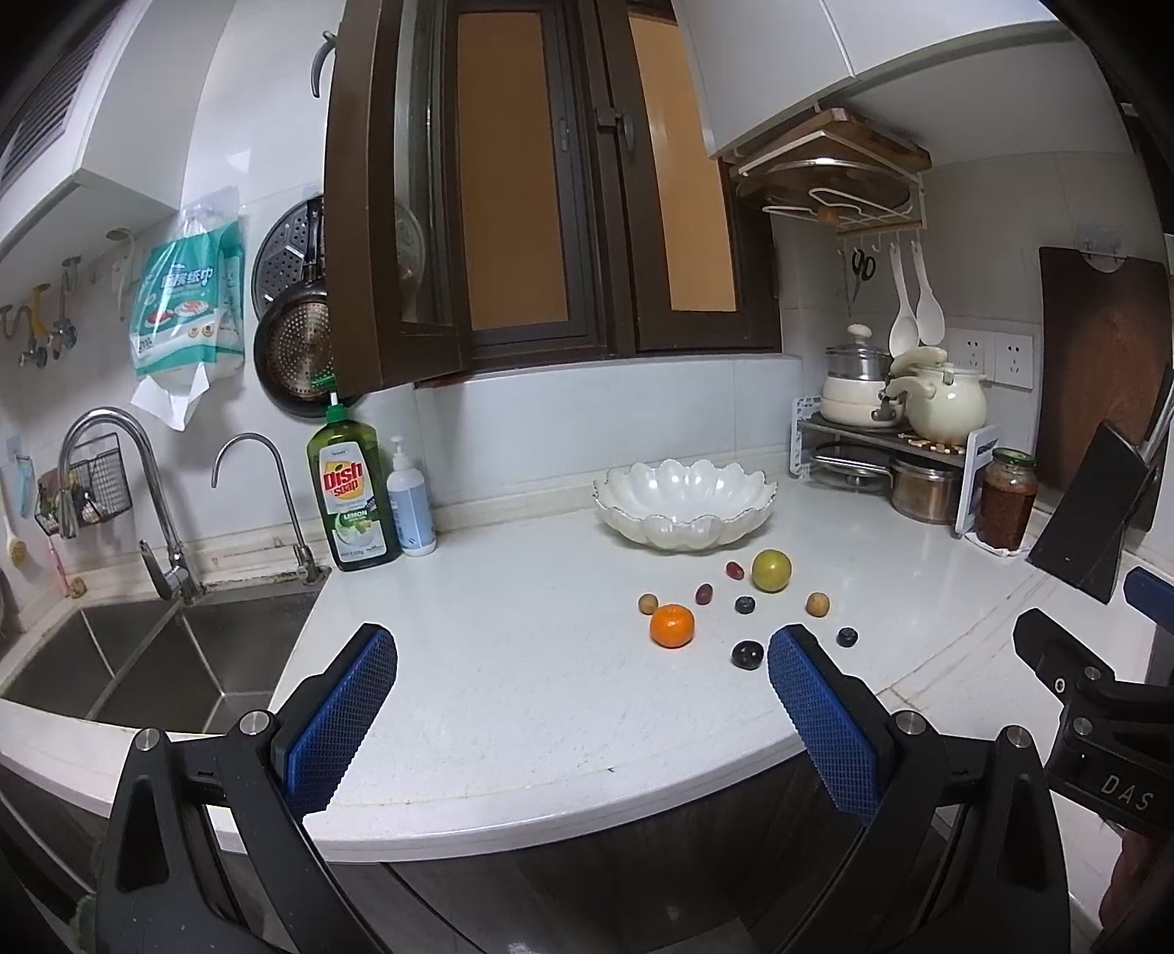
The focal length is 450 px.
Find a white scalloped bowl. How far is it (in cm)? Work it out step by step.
Location: (679, 505)
Edge pixels: (599, 505), (771, 505)
Apparent size = 771 - 599 = 172 px
Real size ≈ 26.7 cm
Depth = focal length * real size / apparent size = 450 * 26.7 / 172 = 69.9 cm
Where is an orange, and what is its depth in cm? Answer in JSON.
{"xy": [670, 627], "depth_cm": 41.5}
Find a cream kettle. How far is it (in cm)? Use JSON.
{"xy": [943, 395], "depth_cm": 53.2}
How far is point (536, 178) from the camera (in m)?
0.755
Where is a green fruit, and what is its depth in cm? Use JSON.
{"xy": [772, 568], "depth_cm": 47.8}
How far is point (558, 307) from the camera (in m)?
0.855
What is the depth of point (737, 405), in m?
0.852
